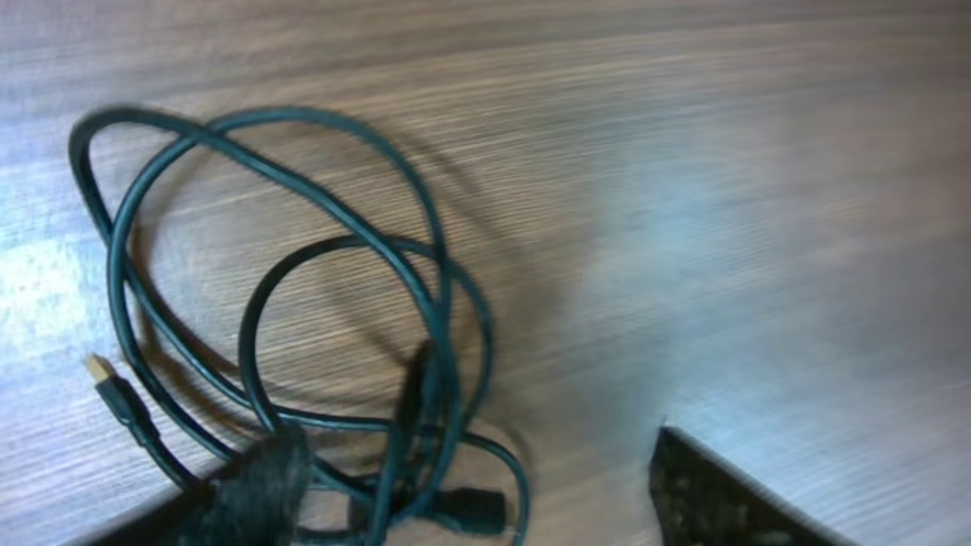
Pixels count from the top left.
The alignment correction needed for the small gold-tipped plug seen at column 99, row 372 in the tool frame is 16 centimetres left and 5 centimetres down.
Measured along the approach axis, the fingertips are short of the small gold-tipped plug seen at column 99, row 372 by 9 centimetres.
